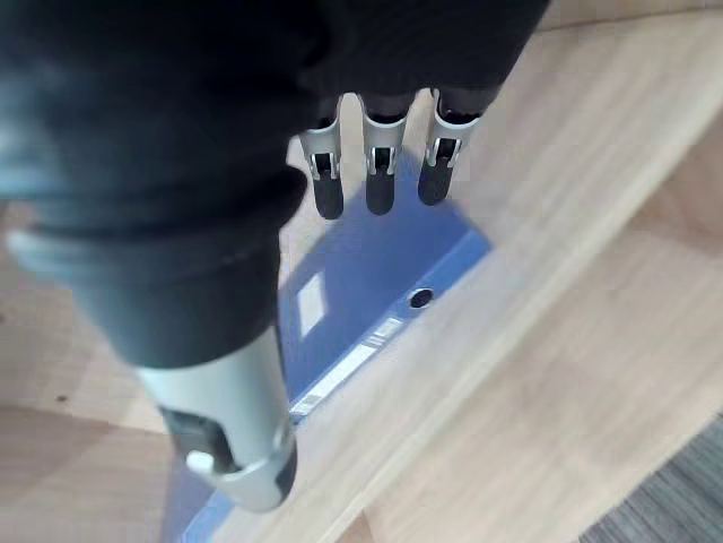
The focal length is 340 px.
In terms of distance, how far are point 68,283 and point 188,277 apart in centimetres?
1.8

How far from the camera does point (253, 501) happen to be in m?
0.089

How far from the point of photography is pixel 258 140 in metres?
0.052

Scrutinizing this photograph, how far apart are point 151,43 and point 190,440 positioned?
0.068 m

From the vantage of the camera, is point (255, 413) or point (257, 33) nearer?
point (257, 33)

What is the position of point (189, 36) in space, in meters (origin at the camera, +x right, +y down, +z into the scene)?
(-0.020, -0.031, 0.043)

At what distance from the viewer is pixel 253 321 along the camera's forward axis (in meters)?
0.062

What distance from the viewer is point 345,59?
2.40 inches

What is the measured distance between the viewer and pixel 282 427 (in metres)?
0.083

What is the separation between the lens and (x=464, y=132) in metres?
0.126

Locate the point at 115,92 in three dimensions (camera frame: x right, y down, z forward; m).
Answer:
(-0.027, -0.022, 0.039)

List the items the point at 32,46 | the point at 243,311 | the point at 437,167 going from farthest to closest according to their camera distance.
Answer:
the point at 437,167 → the point at 243,311 → the point at 32,46

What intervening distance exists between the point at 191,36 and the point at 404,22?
1.39 inches

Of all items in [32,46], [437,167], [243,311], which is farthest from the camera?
[437,167]

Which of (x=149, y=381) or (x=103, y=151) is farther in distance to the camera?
(x=149, y=381)

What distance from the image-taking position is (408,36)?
6.1 cm

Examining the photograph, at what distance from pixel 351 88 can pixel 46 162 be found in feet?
0.176

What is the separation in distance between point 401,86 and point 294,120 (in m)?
0.029

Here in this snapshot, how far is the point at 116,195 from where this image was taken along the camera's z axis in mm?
42

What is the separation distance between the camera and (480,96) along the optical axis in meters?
0.096

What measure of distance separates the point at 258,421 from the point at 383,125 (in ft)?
0.363

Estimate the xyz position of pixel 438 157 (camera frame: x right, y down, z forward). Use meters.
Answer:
(0.035, -0.052, 0.140)

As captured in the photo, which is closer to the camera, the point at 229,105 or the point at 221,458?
the point at 229,105
